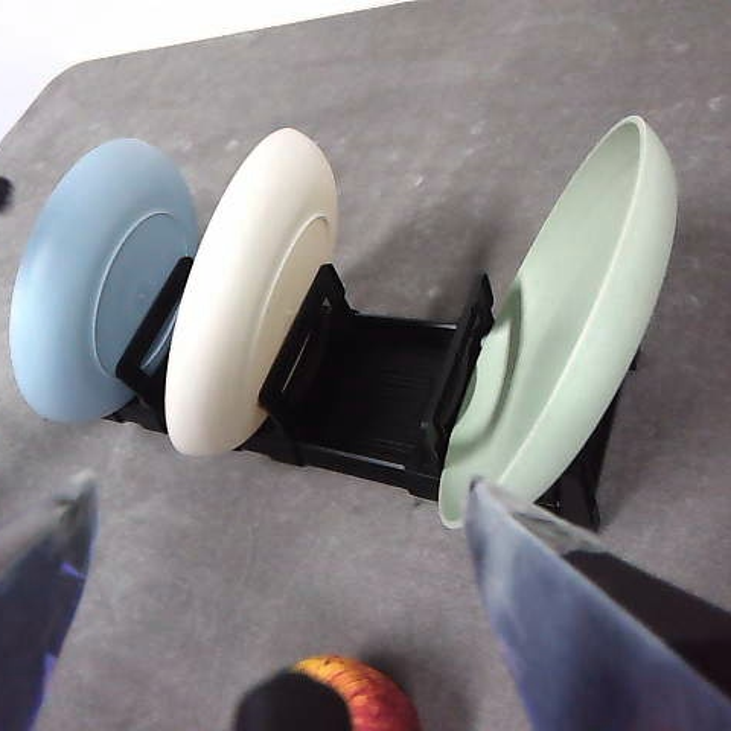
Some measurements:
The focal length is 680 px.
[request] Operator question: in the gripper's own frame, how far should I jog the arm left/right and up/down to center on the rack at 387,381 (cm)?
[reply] Go 7.0 centimeters to the right and 10.4 centimeters down.
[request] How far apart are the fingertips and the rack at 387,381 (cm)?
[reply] It measures 33.0 centimeters.
